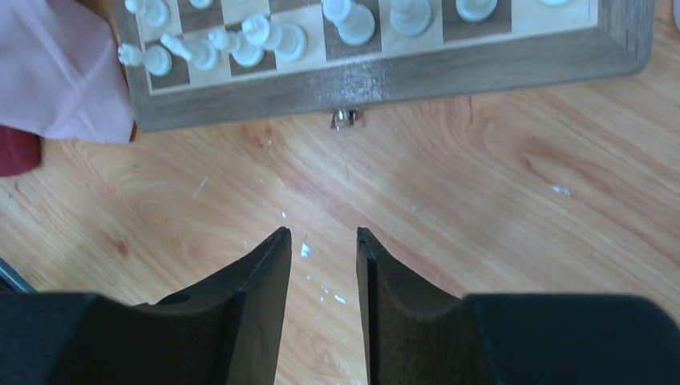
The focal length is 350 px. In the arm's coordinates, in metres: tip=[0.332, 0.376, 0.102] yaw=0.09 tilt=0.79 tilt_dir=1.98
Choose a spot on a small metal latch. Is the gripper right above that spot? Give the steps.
Small metal latch: pixel (343, 119)
Going straight down, the gripper lands at: (364, 206)
Offset right in the image ≈ -0.009 m
Offset up in the image ≈ 0.054 m
Image right, in the arm's axes = (cos(yaw), sin(yaw)) = (cos(0.09), sin(0.09)) = (0.996, 0.090)
Image up, in the arm's axes = (-sin(yaw), cos(yaw)) = (-0.090, 0.996)
Move = offset right × image right + offset up × image up = -0.009 × (0.996, 0.090) + 0.054 × (-0.090, 0.996) = (-0.014, 0.053) m
New position = tip + move = (0.332, 0.376) + (-0.014, 0.053) = (0.318, 0.429) m
Distance to move = √((-0.014)² + 0.053²) = 0.055 m
Lined up (within 0.02 m)? 0.055 ≥ 0.02, so no
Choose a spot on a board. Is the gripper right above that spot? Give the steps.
Board: pixel (523, 20)
Going straight down, the gripper lands at: (364, 206)
Offset right in the image ≈ 0.081 m
Offset up in the image ≈ 0.096 m
Image right, in the arm's axes = (cos(yaw), sin(yaw)) = (cos(0.09), sin(0.09)) = (0.996, 0.090)
Image up, in the arm's axes = (-sin(yaw), cos(yaw)) = (-0.090, 0.996)
Move = offset right × image right + offset up × image up = 0.081 × (0.996, 0.090) + 0.096 × (-0.090, 0.996) = (0.072, 0.103) m
New position = tip + move = (0.332, 0.376) + (0.072, 0.103) = (0.404, 0.479) m
Distance to move = √(0.072² + 0.103²) = 0.126 m
Lined up (within 0.02 m)? 0.126 ≥ 0.02, so no
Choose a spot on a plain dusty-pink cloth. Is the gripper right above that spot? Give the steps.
Plain dusty-pink cloth: pixel (64, 96)
Going straight down, the gripper lands at: (364, 206)
Offset right in the image ≈ -0.231 m
Offset up in the image ≈ 0.077 m
Image right, in the arm's axes = (cos(yaw), sin(yaw)) = (cos(0.09), sin(0.09)) = (0.996, 0.090)
Image up, in the arm's axes = (-sin(yaw), cos(yaw)) = (-0.090, 0.996)
Move = offset right × image right + offset up × image up = -0.231 × (0.996, 0.090) + 0.077 × (-0.090, 0.996) = (-0.237, 0.056) m
New position = tip + move = (0.332, 0.376) + (-0.237, 0.056) = (0.095, 0.432) m
Distance to move = √((-0.237)² + 0.056²) = 0.244 m
Lined up (within 0.02 m)? 0.244 ≥ 0.02, so no
